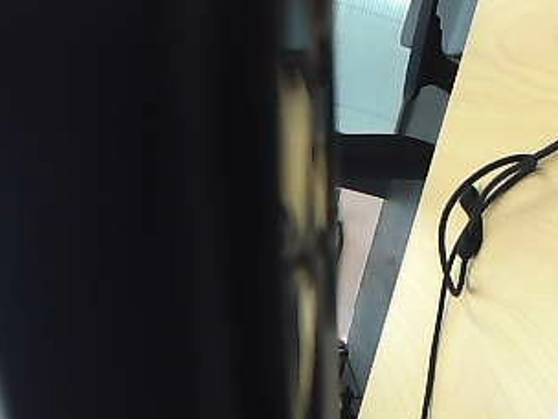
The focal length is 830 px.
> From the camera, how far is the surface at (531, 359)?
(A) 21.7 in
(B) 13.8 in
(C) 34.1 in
B
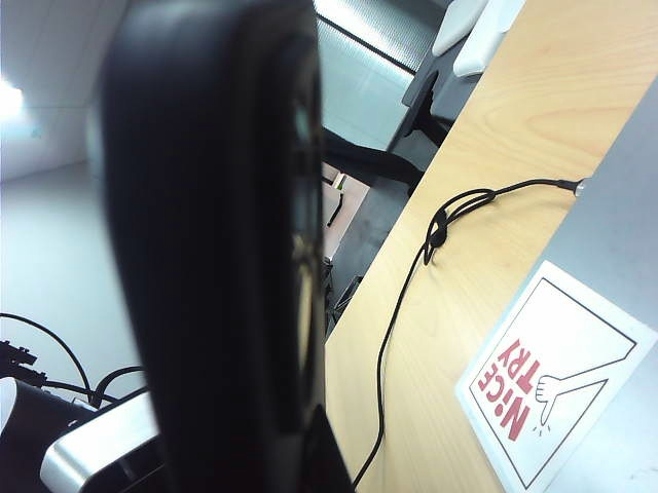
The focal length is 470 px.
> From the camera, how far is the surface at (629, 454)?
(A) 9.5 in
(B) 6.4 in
B
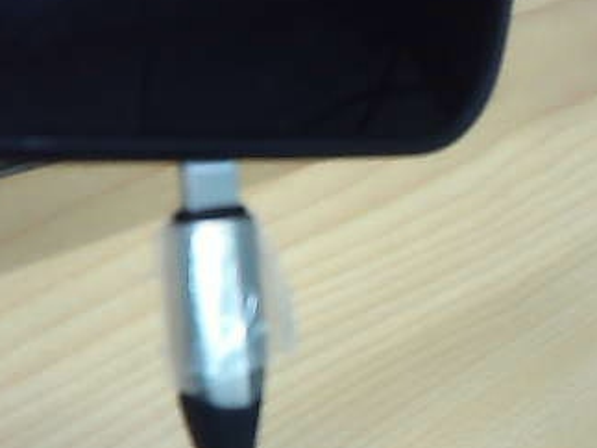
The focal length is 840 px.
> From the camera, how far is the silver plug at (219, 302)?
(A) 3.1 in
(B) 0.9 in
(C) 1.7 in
A
